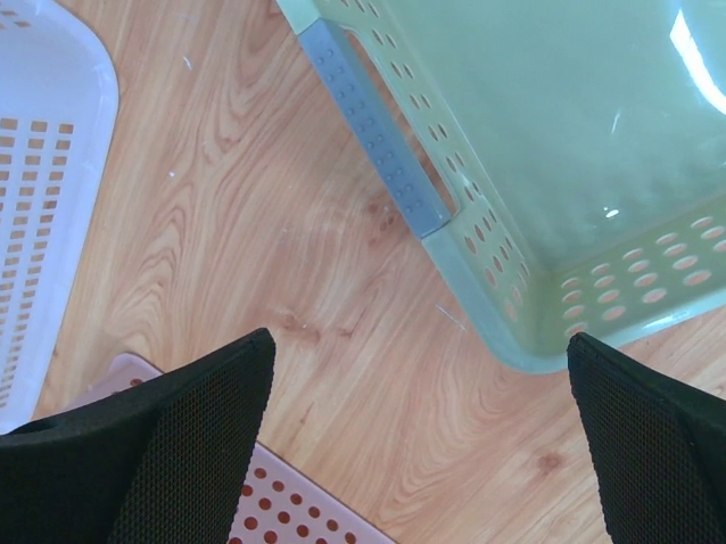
Robot, is the teal basket at (659, 140) under 20 cm from your finger tips?
Options: Yes | No
Yes
Where along the depth axis is the white basket at (22, 72), counting from the camera?
Options: 24.9 cm | 17.5 cm | 8.7 cm | 12.4 cm
24.9 cm
Tell me the sideways offset of the white basket at (22, 72) relative to the end effector.
Options: left by 20.7 cm | right by 20.7 cm
left by 20.7 cm
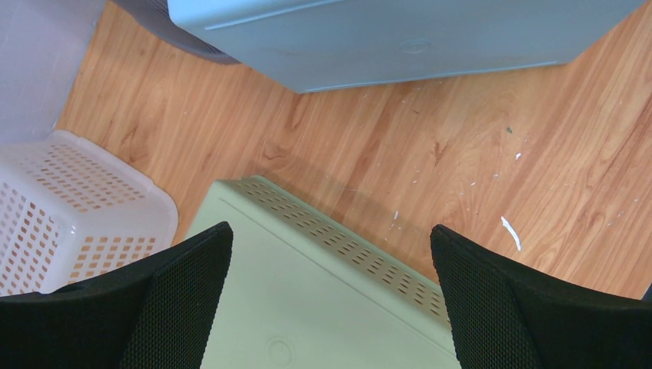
Robot, is the white basket at (89, 218) under 20 cm from your finger tips?
Options: Yes | No
No
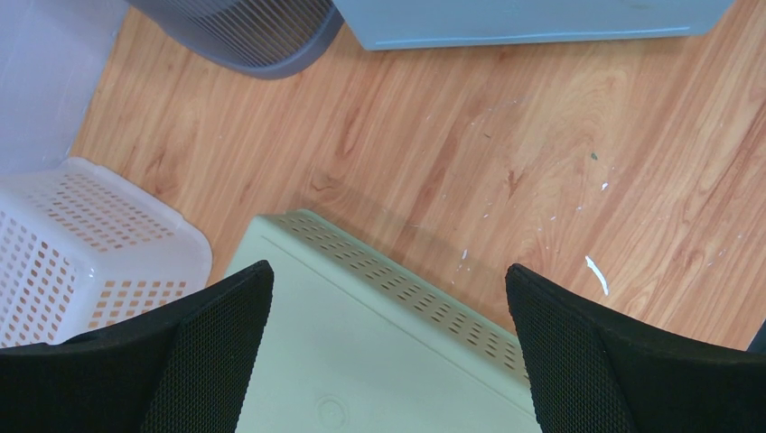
Robot, is the grey bin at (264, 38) under 40 cm from your finger tips?
Options: Yes | No
Yes
